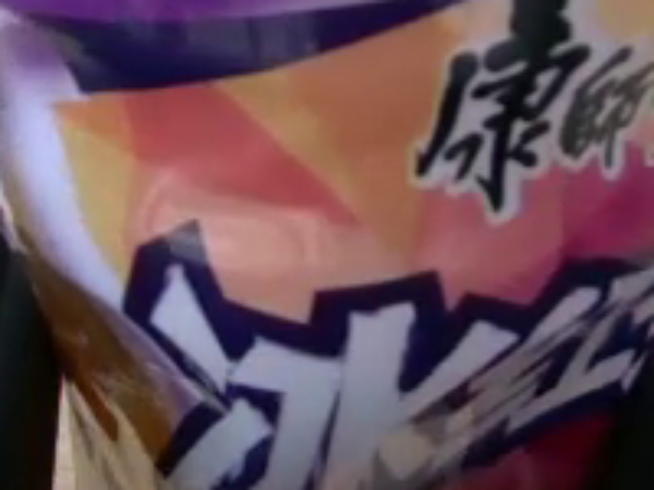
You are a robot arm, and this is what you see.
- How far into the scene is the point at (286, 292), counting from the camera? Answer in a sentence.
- The point at (286, 292) lies at roughly 2.8 inches from the camera.
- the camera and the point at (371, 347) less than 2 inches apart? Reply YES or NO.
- NO.
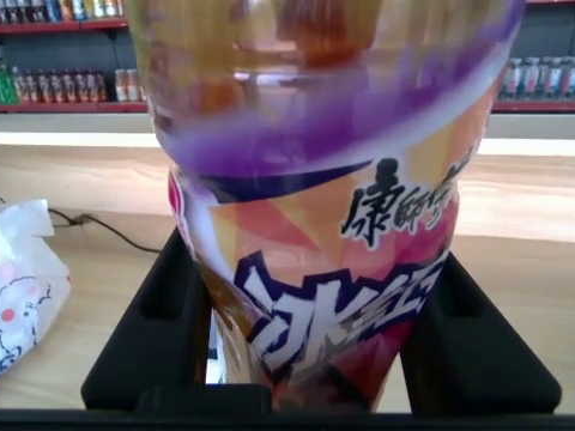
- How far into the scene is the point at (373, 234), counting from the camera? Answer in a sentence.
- The point at (373, 234) lies at roughly 2.7 inches from the camera.
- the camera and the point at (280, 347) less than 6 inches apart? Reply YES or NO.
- YES.
